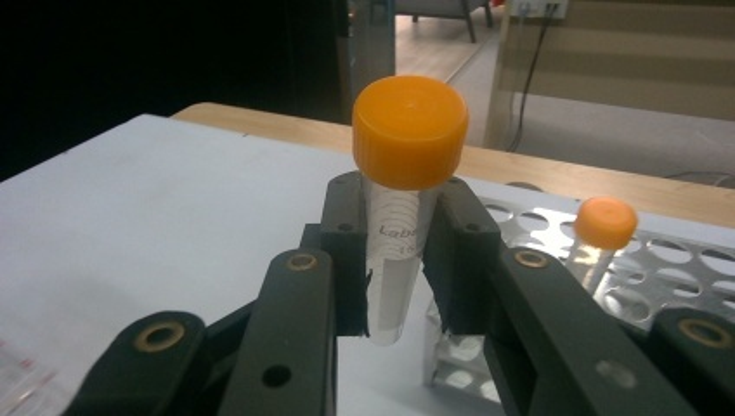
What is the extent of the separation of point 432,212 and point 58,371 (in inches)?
11.53

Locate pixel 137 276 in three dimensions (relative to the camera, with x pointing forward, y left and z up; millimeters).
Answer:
(310, 190, -57)

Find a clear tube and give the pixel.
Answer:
[399,252]

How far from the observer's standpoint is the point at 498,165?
447 millimetres

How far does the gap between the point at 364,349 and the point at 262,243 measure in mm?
139

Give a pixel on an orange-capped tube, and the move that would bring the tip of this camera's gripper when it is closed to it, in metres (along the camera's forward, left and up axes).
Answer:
(399, 208), offset (-0.040, 0.003, 0.006)

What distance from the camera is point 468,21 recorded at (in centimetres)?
315.4

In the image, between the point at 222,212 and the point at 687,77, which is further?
the point at 687,77

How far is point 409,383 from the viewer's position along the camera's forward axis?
0.229 m

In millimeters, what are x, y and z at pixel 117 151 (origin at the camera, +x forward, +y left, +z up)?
(482, 322, 72)

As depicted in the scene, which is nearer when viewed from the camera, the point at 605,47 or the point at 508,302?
the point at 508,302

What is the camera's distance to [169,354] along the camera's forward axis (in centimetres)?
5.3

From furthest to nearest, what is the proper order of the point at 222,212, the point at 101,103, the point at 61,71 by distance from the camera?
the point at 101,103
the point at 61,71
the point at 222,212

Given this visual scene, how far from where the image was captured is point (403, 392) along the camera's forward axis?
0.225 metres

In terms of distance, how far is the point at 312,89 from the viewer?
1511 millimetres

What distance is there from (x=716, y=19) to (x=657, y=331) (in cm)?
147.2

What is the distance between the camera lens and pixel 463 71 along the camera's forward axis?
2620 mm

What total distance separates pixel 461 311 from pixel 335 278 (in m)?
0.028

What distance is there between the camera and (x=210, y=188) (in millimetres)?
406
